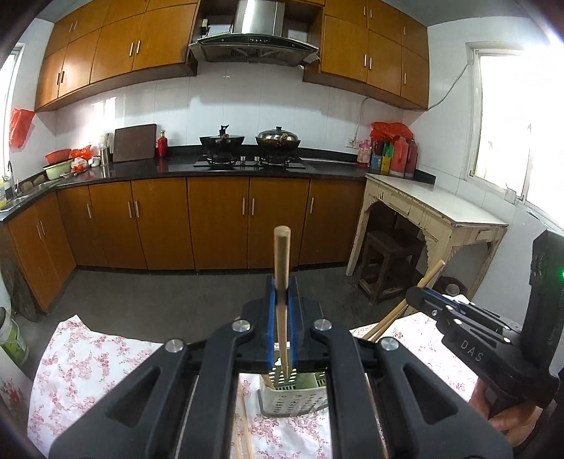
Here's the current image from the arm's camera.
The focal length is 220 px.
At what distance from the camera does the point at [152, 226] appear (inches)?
Its depth is about 48.3 in.
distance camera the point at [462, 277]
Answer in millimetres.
1221 mm or so.
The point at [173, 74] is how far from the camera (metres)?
1.175 m or so.
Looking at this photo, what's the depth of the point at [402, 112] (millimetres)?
Looks like 1752 mm.
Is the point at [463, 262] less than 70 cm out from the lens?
No.
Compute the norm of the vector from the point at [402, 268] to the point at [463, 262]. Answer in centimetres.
That's roughly 53.8 cm.
